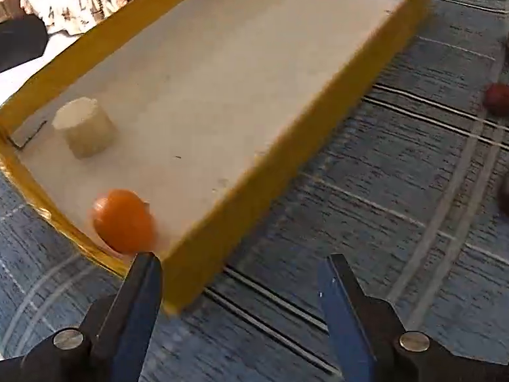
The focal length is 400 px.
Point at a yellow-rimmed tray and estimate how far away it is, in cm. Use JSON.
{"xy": [402, 27], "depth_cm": 25.4}
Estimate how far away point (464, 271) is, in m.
0.164
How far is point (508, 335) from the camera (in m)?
0.136
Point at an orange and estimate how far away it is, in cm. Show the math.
Location: (124, 220)
Edges: (97, 236), (151, 212)
Apparent span = √((151 - 97)² + (236 - 212)²) = 59 px
Physical span ≈ 3.1 cm
Distance = focal length × physical span / apparent span = 400 × 3.1 / 59 = 21.0 cm
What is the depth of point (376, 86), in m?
0.258
